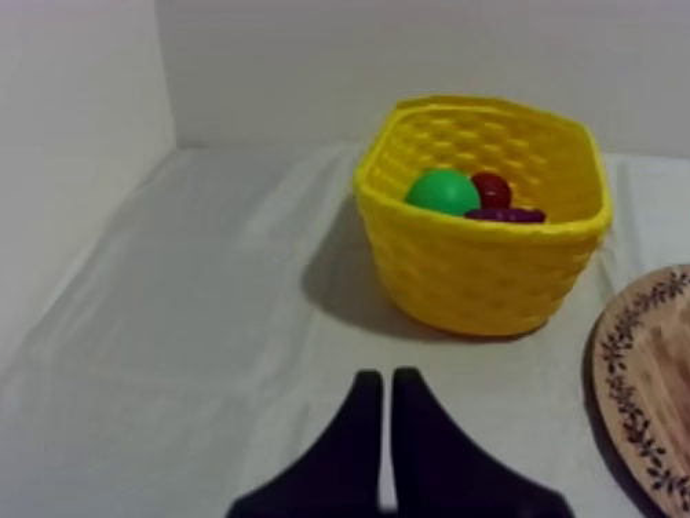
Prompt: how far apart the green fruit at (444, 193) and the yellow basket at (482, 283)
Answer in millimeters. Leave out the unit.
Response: 126

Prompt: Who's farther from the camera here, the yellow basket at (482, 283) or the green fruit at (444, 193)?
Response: green fruit

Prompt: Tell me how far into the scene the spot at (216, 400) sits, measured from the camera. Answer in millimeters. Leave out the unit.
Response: 367

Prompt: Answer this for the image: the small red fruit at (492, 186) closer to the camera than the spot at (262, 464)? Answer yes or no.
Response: no

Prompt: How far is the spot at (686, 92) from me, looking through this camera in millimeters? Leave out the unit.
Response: 562

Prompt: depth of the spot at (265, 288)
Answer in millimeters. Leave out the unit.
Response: 466

